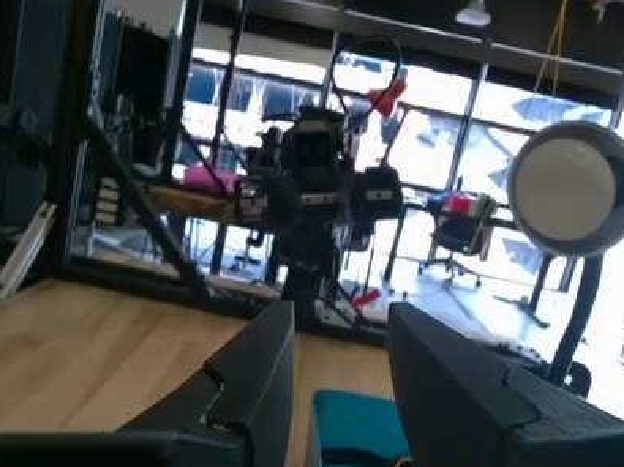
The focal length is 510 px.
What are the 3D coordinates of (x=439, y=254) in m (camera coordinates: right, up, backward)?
(1.002, -0.170, -4.052)

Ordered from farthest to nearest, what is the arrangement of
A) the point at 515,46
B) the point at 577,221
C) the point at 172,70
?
the point at 515,46, the point at 172,70, the point at 577,221

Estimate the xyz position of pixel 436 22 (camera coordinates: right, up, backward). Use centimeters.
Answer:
(102.7, 173.9, -427.2)

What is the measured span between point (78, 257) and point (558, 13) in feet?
14.937

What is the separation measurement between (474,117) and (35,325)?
4.217m

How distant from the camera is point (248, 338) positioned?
0.085 meters

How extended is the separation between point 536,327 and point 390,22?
2.669 metres

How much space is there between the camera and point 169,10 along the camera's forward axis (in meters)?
3.396

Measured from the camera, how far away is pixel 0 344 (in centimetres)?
51.7

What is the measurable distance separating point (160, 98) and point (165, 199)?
157.4cm

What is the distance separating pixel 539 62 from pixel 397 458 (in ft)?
14.856

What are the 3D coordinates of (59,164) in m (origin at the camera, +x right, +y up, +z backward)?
(-0.353, 0.096, -0.708)

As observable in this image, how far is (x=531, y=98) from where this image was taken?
4.286m

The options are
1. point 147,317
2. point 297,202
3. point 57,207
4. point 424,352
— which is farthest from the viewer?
point 57,207

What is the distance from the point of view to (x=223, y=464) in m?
0.046

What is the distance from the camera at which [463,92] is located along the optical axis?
4.279m

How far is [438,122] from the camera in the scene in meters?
4.256

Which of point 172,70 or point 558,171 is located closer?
point 558,171

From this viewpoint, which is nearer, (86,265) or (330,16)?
(86,265)

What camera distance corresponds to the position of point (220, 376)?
0.233 ft

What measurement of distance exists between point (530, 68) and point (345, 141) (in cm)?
424.0

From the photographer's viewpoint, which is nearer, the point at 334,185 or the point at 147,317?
the point at 334,185

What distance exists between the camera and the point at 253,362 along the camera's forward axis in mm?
76
